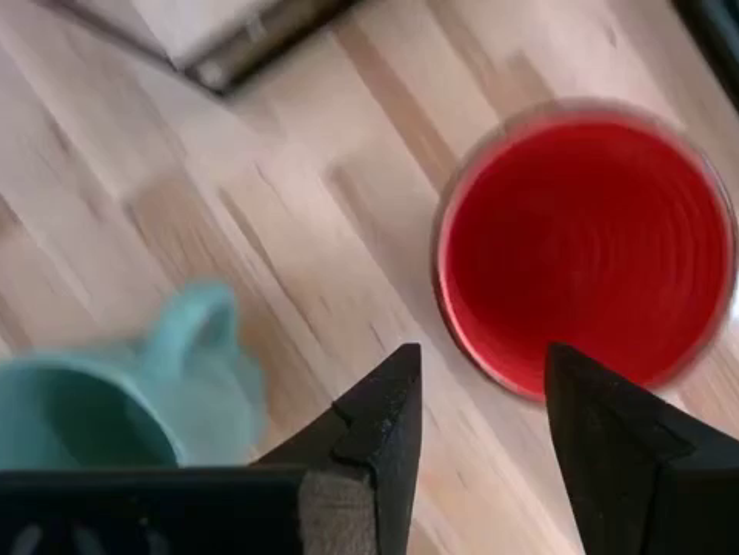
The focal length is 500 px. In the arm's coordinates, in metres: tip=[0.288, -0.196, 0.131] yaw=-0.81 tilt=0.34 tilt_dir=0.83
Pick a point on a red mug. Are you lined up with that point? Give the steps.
Red mug: at (627, 282)
Going straight down, the gripper lands at: (480, 340)
Offset right in the image ~ 0.049 m
Offset up in the image ~ 0.015 m
Image right, in the arm's axes = (cos(yaw), sin(yaw)) = (cos(-0.81), sin(-0.81)) = (0.689, -0.724)
Image up, in the arm's axes = (-sin(yaw), cos(yaw)) = (0.724, 0.689)
Move = offset right * image right + offset up * image up = 0.049 * (0.689, -0.724) + 0.015 * (0.724, 0.689) = (0.045, -0.025) m
Target = tip + move = (0.288, -0.196) + (0.045, -0.025) = (0.333, -0.221) m
Distance to move = sqrt(0.045**2 + (-0.025)**2) = 0.051 m
Lined up (within 0.02 m)? 0.051 >= 0.02, so no
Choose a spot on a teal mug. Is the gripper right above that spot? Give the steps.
Teal mug: at (148, 401)
Going straight down, the gripper lands at: (480, 340)
Offset right in the image ~ -0.101 m
Offset up in the image ~ -0.020 m
Image right, in the arm's axes = (cos(yaw), sin(yaw)) = (cos(-0.81), sin(-0.81)) = (0.689, -0.724)
Image up, in the arm's axes = (-sin(yaw), cos(yaw)) = (0.724, 0.689)
Move = offset right * image right + offset up * image up = -0.101 * (0.689, -0.724) + (-0.020) * (0.724, 0.689) = (-0.084, 0.059) m
Target = tip + move = (0.288, -0.196) + (-0.084, 0.059) = (0.204, -0.137) m
Distance to move = sqrt((-0.084)**2 + 0.059**2) = 0.103 m
Lined up (within 0.02 m)? 0.103 >= 0.02, so no
